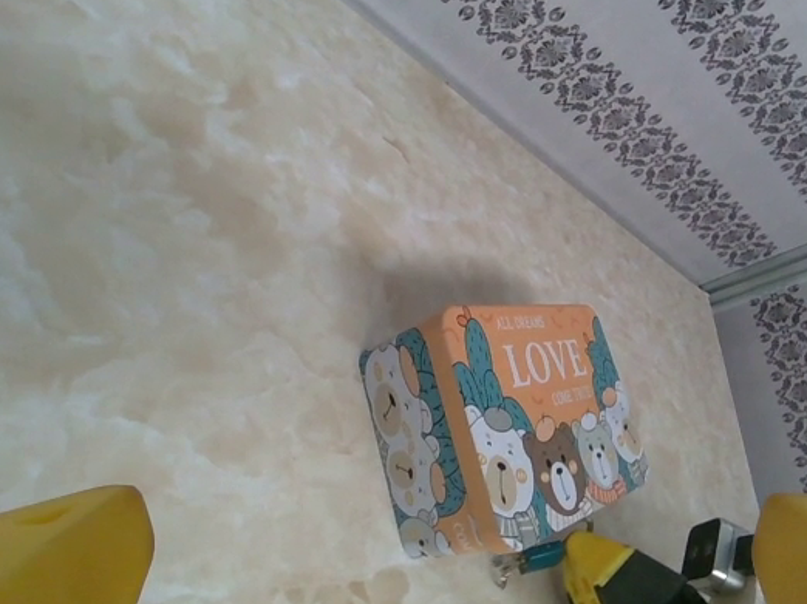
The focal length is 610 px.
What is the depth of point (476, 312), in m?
0.34
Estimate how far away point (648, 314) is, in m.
0.70
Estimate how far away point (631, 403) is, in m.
0.59
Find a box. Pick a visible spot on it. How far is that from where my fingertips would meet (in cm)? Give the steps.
Where the fingertips would meet: pixel (452, 521), depth ≈ 9.4 cm
Box: pixel (507, 441), depth ≈ 31.9 cm
Ahead = object depth - fingertip depth = 31.9 - 9.4 = 22.5 cm
Right of the fingertips ≈ 3.1 cm
Down from the fingertips ≈ 4.0 cm
Distance = √(ahead² + right² + down²) = √(22.5² + 3.1² + 4.0²) = 23.1 cm
